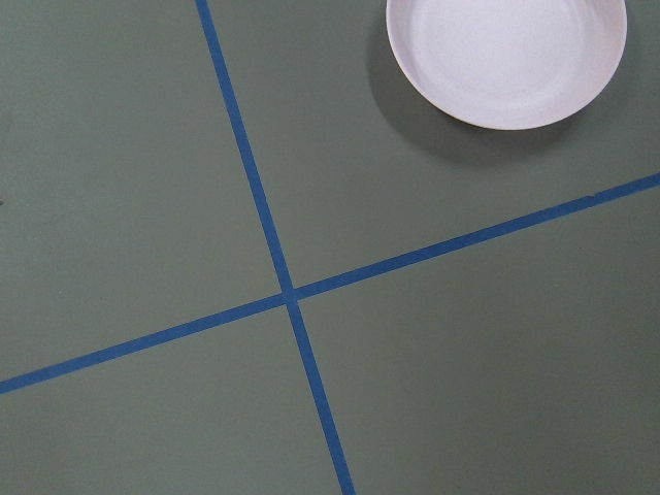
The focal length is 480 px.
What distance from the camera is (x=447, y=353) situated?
396mm

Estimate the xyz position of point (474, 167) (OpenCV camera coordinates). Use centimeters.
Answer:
(12.5, -7.1, 41.2)

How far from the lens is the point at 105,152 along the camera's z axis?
0.421 m

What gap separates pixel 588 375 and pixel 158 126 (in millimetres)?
422

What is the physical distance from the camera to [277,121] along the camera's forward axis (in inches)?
16.57

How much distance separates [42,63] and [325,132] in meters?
0.265

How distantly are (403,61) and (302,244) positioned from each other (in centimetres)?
17.6

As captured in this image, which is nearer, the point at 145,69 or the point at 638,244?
the point at 638,244

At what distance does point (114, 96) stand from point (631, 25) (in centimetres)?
46.5

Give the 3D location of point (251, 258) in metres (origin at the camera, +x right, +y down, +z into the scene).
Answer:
(-0.067, 0.008, 0.408)

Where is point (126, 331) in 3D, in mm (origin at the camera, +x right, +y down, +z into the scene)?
(-172, 69, 404)

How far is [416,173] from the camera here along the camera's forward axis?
41.3cm

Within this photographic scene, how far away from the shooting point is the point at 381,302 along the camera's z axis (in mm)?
402

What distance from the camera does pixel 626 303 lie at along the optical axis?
397 mm

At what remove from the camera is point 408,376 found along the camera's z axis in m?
0.395

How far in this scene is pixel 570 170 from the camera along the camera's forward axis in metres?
0.410

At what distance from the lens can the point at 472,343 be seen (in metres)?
0.397

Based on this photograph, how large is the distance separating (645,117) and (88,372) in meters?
0.524

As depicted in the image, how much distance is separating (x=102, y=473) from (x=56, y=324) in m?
0.130

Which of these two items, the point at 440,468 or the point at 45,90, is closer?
the point at 440,468
